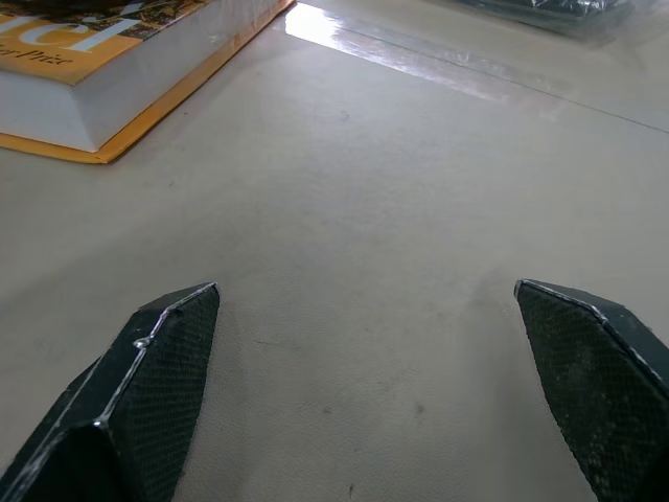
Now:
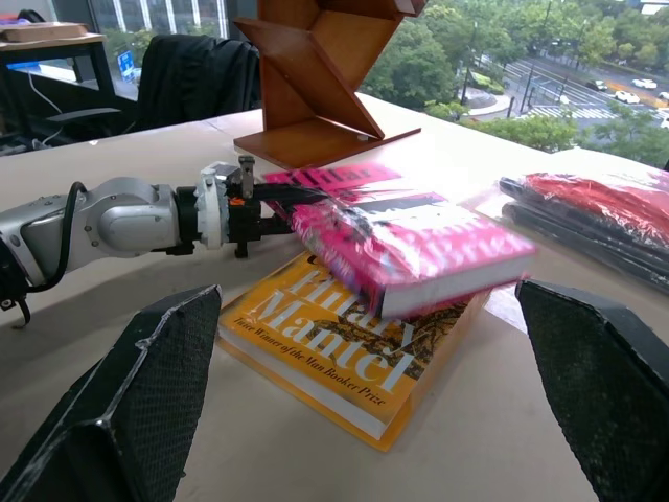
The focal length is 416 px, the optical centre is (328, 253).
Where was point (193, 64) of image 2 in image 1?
out of view
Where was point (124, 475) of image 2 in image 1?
on the gripper
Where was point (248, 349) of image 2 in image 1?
out of view
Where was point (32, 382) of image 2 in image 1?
out of view
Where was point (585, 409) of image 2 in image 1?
on the gripper
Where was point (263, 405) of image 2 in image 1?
out of view
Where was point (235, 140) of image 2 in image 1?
out of view
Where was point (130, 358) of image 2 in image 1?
on the gripper
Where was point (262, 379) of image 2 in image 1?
out of view
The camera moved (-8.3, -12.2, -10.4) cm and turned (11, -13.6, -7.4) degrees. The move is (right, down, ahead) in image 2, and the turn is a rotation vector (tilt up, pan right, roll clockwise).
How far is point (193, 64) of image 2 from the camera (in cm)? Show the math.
Match in image 1: out of view, so can't triangulate
Depth by eye: about 87.6 cm
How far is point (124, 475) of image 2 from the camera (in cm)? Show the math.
Match in image 1: it moves with the camera, so can't triangulate
Depth by eye: about 6.0 cm
